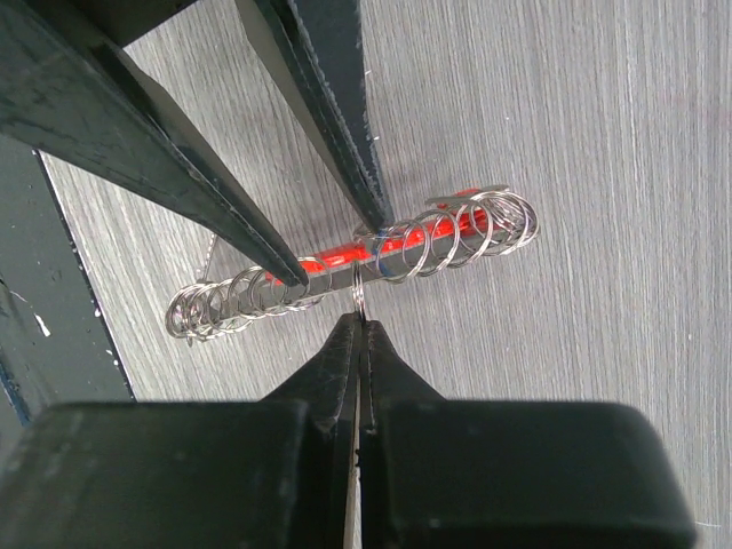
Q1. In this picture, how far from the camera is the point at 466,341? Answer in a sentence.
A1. It's about 28.9 centimetres away.

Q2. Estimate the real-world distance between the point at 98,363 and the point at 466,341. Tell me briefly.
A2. ~22.1 centimetres

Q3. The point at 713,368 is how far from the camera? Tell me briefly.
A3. Roughly 32.8 centimetres.

